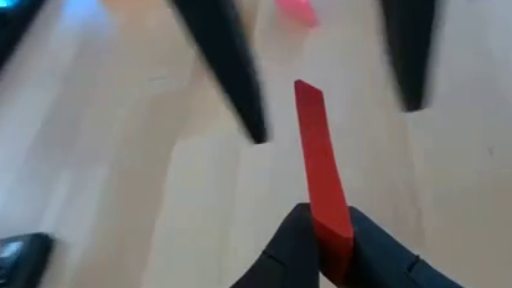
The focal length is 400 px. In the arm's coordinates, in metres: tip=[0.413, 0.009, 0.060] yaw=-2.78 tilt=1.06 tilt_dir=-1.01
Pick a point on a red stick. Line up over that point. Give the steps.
Red stick: at (319, 165)
Spot straight below the gripper: (334, 227)
Error right in the picture ~ 0.002 m
Error up in the picture ~ 0.008 m
Picture right, in the arm's axes = (cos(yaw), sin(yaw)) = (cos(-2.78), sin(-2.78)) = (-0.935, -0.354)
Picture up, in the arm's axes = (-sin(yaw), cos(yaw)) = (0.354, -0.935)
Move = error right * picture right + error up * picture up = 0.002 * (-0.935, -0.354) + 0.008 * (0.354, -0.935) = (0.001, -0.008) m
Target = tip + move = (0.413, 0.009) + (0.001, -0.008) = (0.414, 0.001) m
Distance to move = sqrt(0.001**2 + (-0.008)**2) = 0.008 m
Already lined up (within 0.02 m)? 0.008 < 0.02, so yes
